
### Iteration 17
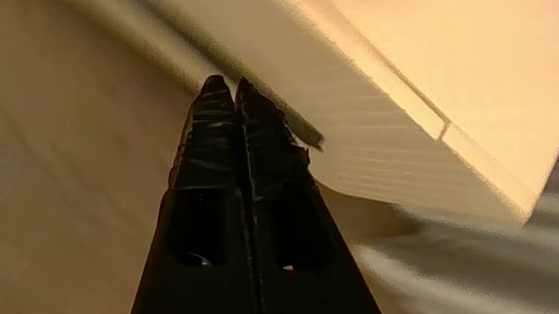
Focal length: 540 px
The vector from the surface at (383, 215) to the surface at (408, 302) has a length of 16 centimetres.
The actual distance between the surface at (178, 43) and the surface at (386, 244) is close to 55 centimetres.
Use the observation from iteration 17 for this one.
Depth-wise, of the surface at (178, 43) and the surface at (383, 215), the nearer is the surface at (178, 43).

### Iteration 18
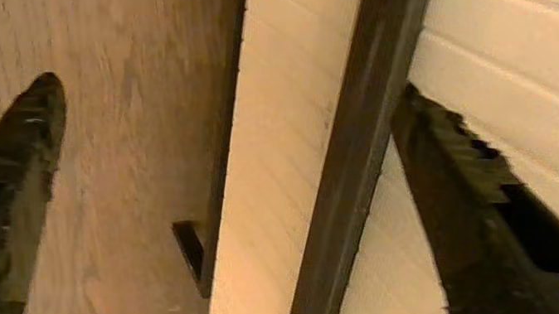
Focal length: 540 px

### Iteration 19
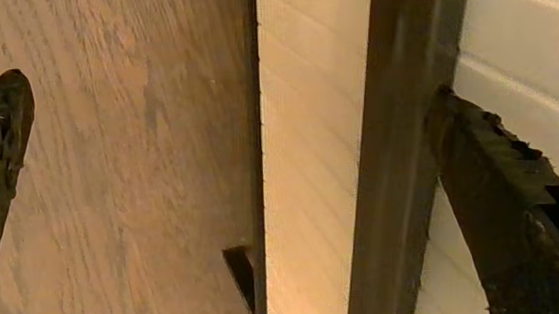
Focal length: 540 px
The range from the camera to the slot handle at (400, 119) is 16 centimetres.
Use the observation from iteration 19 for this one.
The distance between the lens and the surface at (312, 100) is 25 centimetres.

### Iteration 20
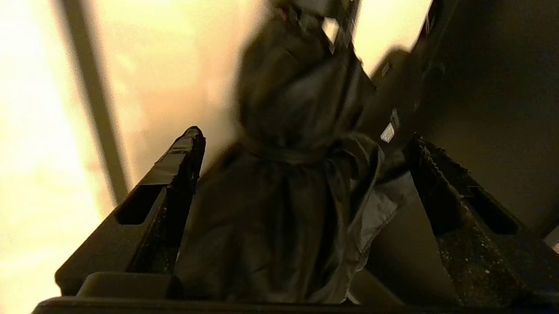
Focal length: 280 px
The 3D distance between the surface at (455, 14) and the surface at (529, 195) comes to 22 centimetres.
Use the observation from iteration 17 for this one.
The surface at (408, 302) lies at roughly 84 centimetres from the camera.
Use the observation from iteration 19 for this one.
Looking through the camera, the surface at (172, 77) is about 41 centimetres away.
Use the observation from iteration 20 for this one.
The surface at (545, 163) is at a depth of 30 centimetres.
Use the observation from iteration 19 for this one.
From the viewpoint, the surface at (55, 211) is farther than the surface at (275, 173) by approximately 11 centimetres.
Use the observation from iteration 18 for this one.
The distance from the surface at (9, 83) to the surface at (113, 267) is 24 centimetres.
